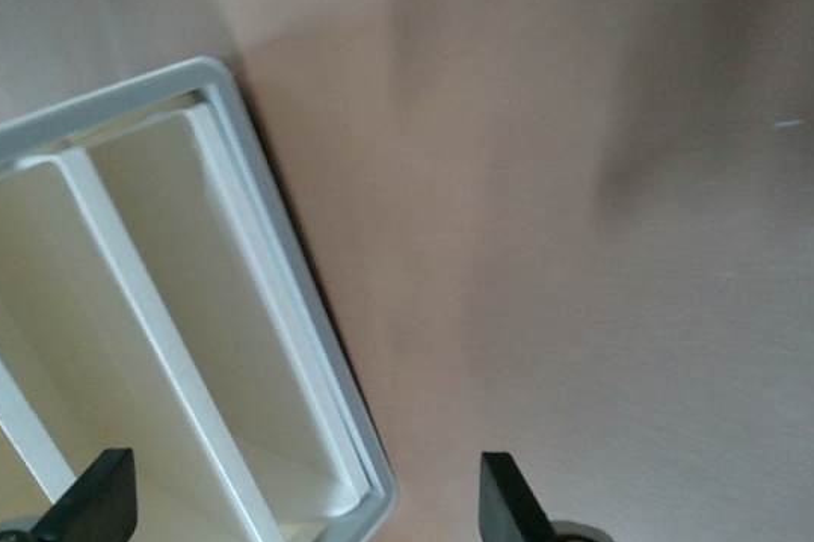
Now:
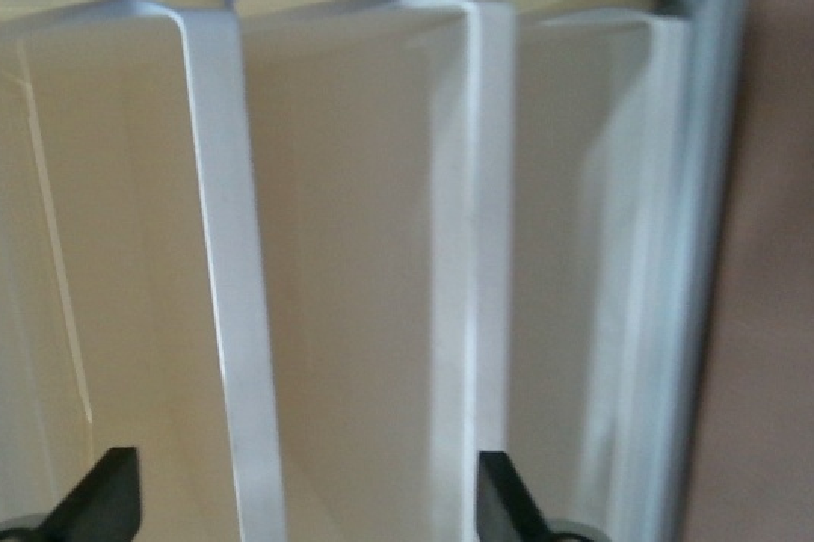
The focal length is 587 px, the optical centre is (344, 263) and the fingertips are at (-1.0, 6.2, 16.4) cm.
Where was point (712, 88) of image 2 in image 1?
[237, 133]
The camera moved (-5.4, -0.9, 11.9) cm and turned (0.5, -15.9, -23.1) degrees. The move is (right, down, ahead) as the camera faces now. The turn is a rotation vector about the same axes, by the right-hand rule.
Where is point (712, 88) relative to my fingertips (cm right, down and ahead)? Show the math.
In image 1: (237, 133)
Lens distortion: small
Corrected for the turn = (237, 133) rotated by (-0.5, 15.9, 23.1) degrees = (455, 139)
Shift in x = 455 - 712 = -257 px
Pixels from centre = 455 - 344 = 111 px
Depth = (focal length * move right - pixels from centre * move ahead) / shift = (587 * (-5.4) - 111 * 11.9) / (-257) = (-3169.8 - 1320.9) / (-257) = -4490.7 / (-257) = 17.5 cm
Right of the camera ~ 11.1 cm
Down from the camera ~ -5.3 cm
Offset = (right, down, depth) - fingertips = (11.1, -5.3, 17.5) - (-1.0, 6.2, 16.4) = (12.1, -11.5, 1.1) cm
Would the fingertips close on that exact spot? no
